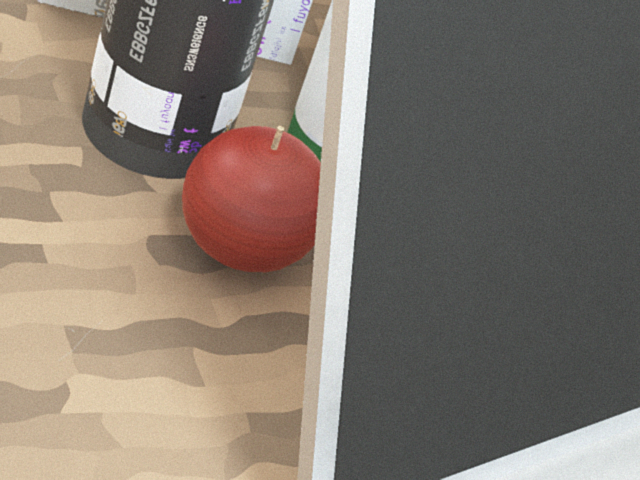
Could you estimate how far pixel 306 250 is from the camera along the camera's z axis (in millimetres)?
601

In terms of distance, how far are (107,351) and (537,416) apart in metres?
0.161

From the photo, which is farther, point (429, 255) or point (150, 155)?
point (150, 155)

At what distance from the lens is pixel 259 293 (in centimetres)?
61.0

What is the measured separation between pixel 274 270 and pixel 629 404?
0.488ft

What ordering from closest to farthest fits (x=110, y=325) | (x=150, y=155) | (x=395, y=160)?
(x=395, y=160) < (x=110, y=325) < (x=150, y=155)

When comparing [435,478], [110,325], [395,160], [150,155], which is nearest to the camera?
[395,160]

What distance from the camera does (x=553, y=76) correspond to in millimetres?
492

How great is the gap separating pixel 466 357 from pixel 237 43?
16.8 cm

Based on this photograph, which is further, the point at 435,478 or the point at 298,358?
the point at 298,358

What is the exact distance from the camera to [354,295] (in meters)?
0.476

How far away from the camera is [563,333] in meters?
0.547

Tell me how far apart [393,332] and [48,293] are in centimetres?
15.3

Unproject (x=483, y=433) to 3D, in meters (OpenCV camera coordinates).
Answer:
(0.058, 0.069, 0.541)

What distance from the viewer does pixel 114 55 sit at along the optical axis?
2.020ft

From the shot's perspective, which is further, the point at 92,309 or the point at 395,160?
the point at 92,309

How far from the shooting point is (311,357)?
1.588 feet

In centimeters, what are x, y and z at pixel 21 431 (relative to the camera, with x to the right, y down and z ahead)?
(-10.4, 6.7, 52.7)

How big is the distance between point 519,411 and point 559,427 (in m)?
0.026

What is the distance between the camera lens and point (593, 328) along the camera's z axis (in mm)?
556

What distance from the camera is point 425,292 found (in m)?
0.495

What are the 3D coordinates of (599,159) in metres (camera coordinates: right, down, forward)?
(0.096, -0.028, 0.521)

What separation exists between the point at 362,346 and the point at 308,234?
0.114 metres
